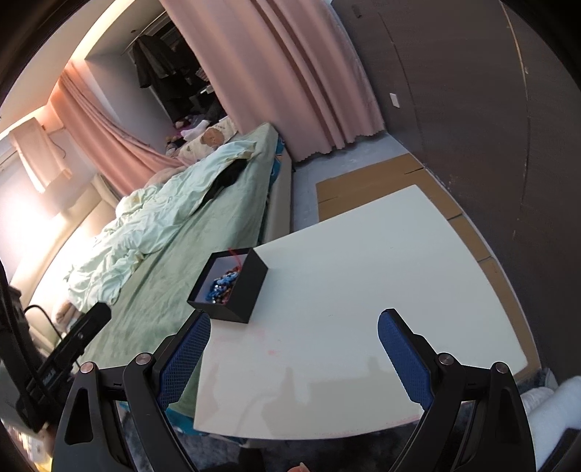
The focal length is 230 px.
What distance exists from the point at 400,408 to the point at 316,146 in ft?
5.632

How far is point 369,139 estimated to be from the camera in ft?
5.333

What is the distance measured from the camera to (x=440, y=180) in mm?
928

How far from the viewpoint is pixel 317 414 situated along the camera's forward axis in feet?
0.617

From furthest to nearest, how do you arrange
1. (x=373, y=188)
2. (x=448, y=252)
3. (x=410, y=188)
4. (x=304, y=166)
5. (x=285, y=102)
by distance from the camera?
(x=304, y=166) → (x=285, y=102) → (x=373, y=188) → (x=410, y=188) → (x=448, y=252)

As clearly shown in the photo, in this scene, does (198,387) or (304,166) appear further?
(304,166)

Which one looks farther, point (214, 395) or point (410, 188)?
point (410, 188)

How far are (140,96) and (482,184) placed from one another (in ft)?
9.746

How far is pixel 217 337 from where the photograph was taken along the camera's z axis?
13.25 inches

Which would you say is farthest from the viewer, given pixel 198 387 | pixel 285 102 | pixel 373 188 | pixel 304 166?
pixel 304 166

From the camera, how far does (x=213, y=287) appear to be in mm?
391

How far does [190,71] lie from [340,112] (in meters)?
1.759

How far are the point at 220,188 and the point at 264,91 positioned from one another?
0.971 m

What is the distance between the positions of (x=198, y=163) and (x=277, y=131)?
641 millimetres

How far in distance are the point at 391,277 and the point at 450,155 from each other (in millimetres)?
793

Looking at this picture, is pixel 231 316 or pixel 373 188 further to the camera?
pixel 373 188

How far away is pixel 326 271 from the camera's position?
1.119 feet

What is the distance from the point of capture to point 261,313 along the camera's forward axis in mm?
336

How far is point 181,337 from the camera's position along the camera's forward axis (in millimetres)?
81

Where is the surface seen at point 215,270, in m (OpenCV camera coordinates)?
(-0.145, 0.066, 0.418)

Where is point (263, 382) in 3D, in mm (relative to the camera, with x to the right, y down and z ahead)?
(-35, 188, 247)

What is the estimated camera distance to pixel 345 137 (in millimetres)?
1563

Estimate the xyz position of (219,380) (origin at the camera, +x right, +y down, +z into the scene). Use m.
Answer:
(-0.107, 0.212, 0.272)
